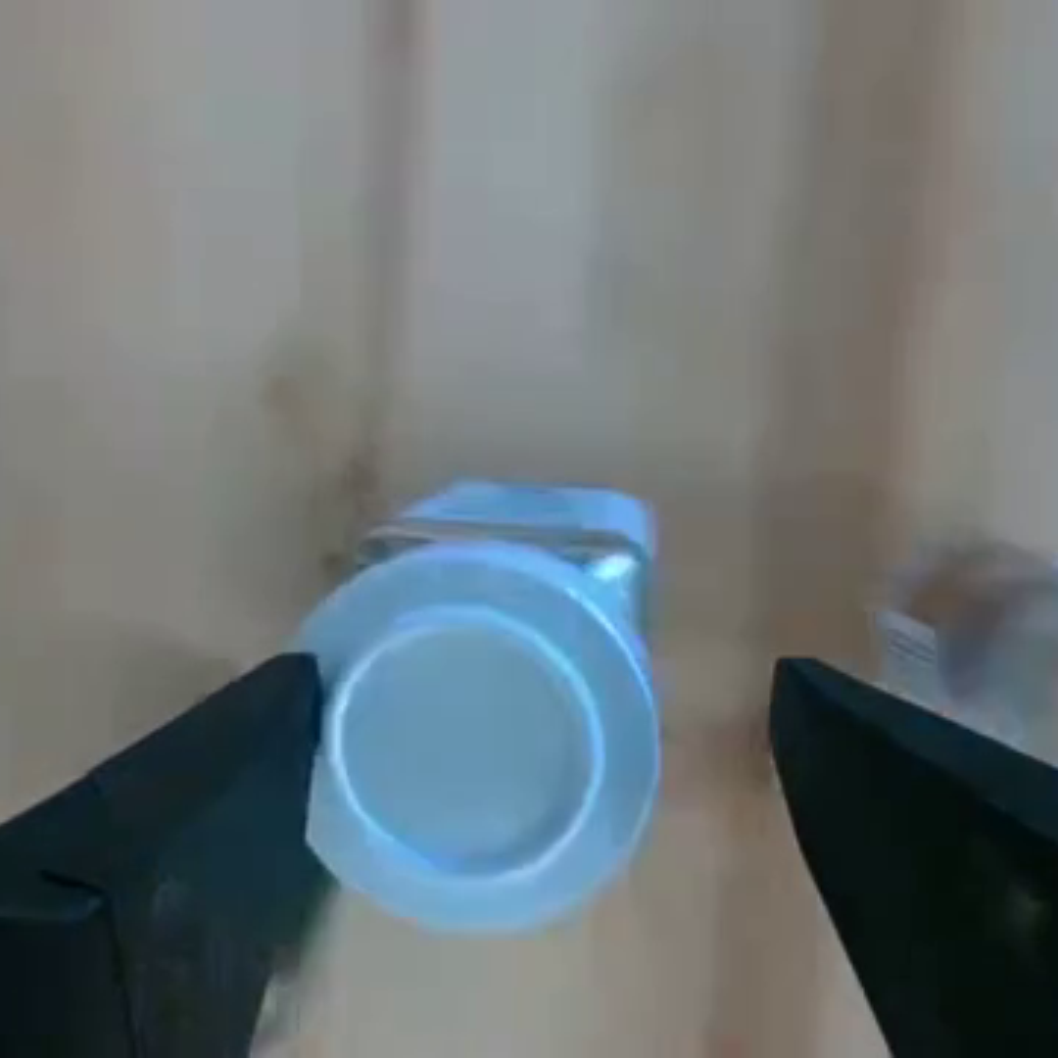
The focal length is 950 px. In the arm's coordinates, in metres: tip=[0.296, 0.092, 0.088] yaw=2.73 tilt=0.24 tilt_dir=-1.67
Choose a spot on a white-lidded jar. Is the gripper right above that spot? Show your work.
White-lidded jar: at (486, 736)
Going straight down, the gripper lands at: (550, 693)
Gap right in the picture ~ -0.007 m
Gap up in the picture ~ -0.002 m
Picture right, in the arm's axes = (cos(yaw), sin(yaw)) = (cos(2.73), sin(2.73)) = (-0.916, 0.400)
Picture up, in the arm's axes = (-sin(yaw), cos(yaw)) = (-0.400, -0.916)
Move = gap right * picture right + gap up * picture up = -0.007 * (-0.916, 0.400) + (-0.002) * (-0.400, -0.916) = (0.007, -0.001) m
Goal = tip + move = (0.296, 0.092) + (0.007, -0.001) = (0.303, 0.091) m
Distance to move = sqrt(0.007**2 + (-0.001)**2) = 0.007 m
Lined up (within 0.02 m)? 0.007 < 0.02, so yes
